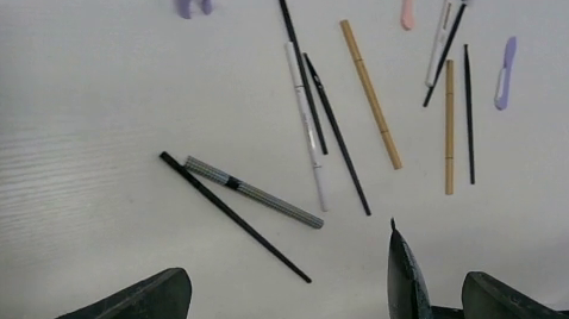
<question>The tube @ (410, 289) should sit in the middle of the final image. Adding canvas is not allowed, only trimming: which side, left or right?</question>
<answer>Left.</answer>
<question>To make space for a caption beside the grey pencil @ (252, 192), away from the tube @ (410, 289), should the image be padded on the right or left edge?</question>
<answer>Left.</answer>
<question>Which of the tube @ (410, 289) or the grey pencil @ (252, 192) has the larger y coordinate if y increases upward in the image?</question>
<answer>The grey pencil.</answer>
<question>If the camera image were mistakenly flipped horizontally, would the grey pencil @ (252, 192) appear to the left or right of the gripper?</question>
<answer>Right.</answer>
